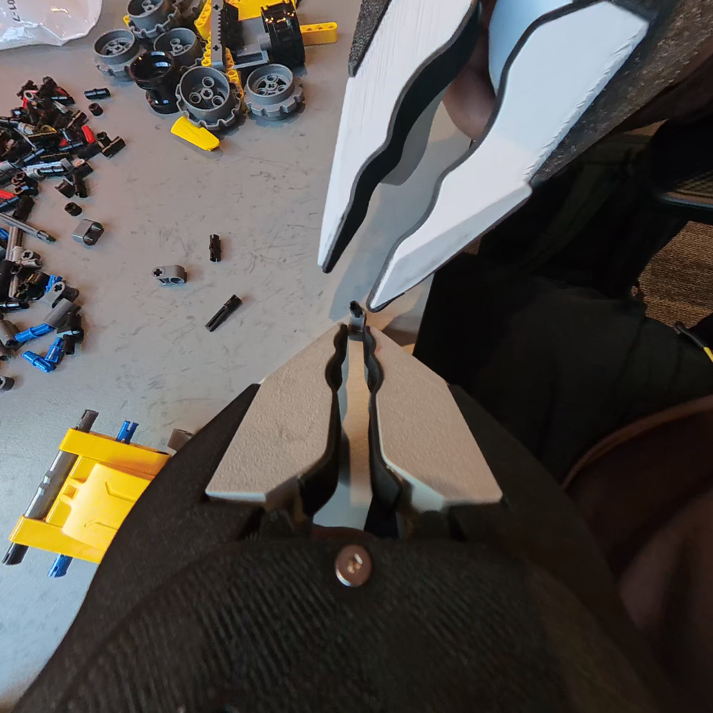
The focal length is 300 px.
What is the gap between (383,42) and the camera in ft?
0.314

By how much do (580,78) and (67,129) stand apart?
0.950 ft

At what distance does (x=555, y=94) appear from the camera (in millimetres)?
83

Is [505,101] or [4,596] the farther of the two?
[4,596]

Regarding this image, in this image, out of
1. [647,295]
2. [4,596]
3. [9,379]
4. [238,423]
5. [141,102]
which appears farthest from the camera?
[647,295]

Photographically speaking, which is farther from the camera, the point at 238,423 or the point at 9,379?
the point at 9,379

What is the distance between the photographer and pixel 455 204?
0.320 feet

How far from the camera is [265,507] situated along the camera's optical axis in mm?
63

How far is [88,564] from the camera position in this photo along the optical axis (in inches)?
5.13

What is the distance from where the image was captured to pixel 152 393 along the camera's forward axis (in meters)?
0.152

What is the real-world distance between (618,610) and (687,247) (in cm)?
130.4

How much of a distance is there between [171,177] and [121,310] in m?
0.095

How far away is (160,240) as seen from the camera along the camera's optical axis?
0.590 ft

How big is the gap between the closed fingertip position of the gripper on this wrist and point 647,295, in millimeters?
1088

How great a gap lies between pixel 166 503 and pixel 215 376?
99 mm

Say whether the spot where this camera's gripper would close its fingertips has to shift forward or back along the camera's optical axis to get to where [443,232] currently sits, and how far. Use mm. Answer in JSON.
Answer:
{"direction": "back", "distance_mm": 52}

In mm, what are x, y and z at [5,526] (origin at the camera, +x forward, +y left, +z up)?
(137, 161, -78)

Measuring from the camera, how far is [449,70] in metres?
0.099

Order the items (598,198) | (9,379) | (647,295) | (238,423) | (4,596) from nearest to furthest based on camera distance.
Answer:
(238,423), (4,596), (9,379), (598,198), (647,295)

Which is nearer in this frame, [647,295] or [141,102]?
[141,102]

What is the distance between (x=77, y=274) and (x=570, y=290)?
35.0 centimetres

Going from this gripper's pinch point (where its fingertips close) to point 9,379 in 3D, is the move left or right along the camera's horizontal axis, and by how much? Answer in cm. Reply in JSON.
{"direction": "left", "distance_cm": 18.2}

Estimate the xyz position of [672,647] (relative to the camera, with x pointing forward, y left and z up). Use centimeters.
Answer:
(12.7, -13.4, -12.4)

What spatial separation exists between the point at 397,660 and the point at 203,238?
0.664 ft

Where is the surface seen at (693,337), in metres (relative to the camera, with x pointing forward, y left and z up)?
(0.241, -0.271, 0.015)

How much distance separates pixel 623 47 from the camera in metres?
0.076

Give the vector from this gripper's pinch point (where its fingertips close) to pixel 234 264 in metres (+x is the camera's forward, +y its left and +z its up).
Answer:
(0.020, 0.070, 0.038)
